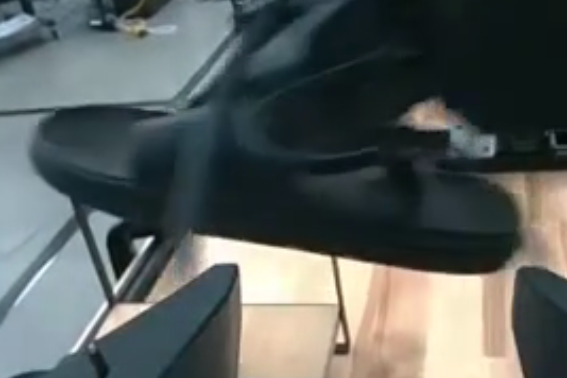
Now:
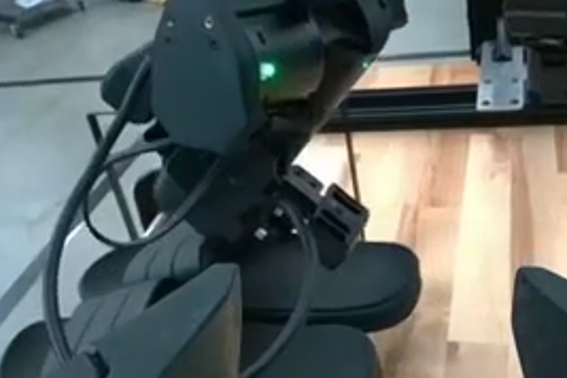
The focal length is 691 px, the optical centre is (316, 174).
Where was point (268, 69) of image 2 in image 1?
moved
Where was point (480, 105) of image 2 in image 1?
[451, 152]
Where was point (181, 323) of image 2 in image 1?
on the gripper
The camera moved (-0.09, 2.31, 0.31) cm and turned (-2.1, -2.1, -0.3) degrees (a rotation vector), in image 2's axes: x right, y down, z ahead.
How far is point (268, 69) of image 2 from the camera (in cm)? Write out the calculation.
Match in image 1: it moved, so can't triangulate
Depth by eye ~ 30.9 cm
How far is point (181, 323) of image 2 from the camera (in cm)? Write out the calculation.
Match in image 1: it moves with the camera, so can't triangulate
Depth by eye ~ 8.2 cm
